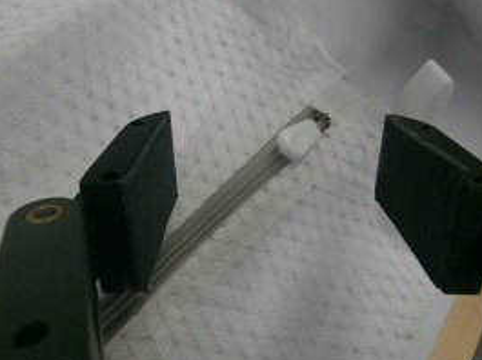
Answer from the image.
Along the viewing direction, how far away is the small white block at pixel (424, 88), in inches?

6.0 inches.

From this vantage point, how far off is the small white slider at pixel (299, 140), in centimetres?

15.2 centimetres.

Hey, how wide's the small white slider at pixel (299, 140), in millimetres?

13 millimetres.

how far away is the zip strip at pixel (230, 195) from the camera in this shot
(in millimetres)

137 millimetres.

